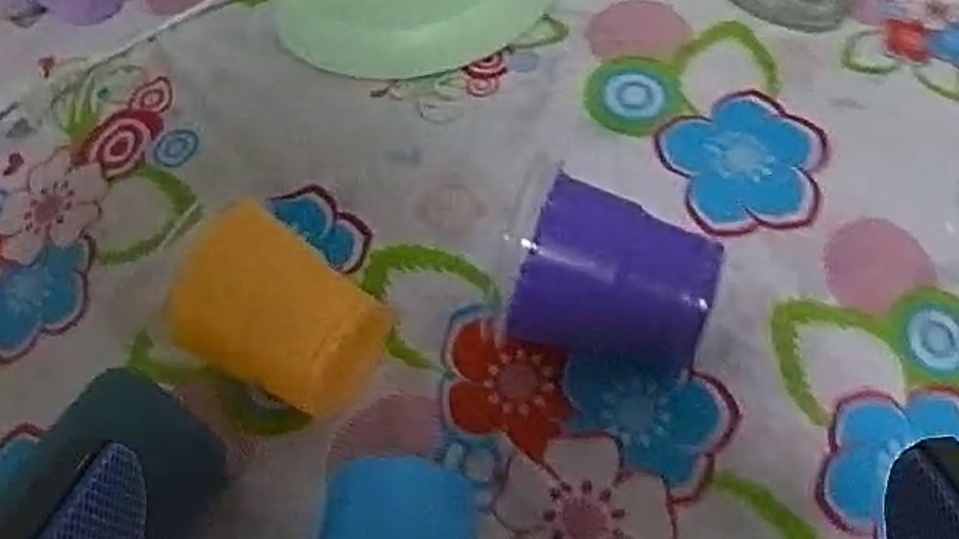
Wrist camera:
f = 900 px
<question>Which direction, right or left, would a robot push the purple cup near x=617, y=274 to get it to the dark teal cup near x=174, y=459?</question>
<answer>left</answer>
<question>relative to the purple cup near x=617, y=274, is the orange cup near x=275, y=308 left or right in the picture?</question>
<answer>left</answer>
<question>When the dark teal cup near x=174, y=459 is moved to the purple cup near x=617, y=274, is the motion up or down in the image?</question>
<answer>up</answer>
<question>Hey, quick question: would the purple cup near x=617, y=274 be too wide for the gripper if the fingers open to 4.5 cm? Return a boolean.</question>
<answer>true</answer>
